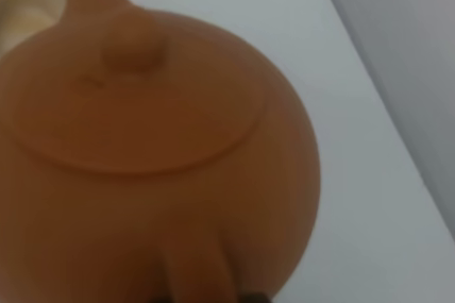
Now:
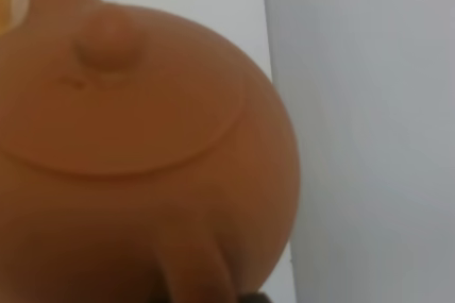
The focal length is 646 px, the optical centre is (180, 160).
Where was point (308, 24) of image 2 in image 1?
out of view
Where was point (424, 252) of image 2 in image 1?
out of view
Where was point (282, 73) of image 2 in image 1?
[349, 8]
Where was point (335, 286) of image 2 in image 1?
out of view
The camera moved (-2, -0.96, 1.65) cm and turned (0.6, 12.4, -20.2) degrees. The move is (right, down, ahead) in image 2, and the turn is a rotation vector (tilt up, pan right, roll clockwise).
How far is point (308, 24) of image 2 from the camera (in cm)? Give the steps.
Match in image 1: out of view, so can't triangulate
Estimated depth ~ 37.7 cm
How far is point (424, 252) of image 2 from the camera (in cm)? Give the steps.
Match in image 1: out of view, so can't triangulate
Estimated depth ~ 34.1 cm
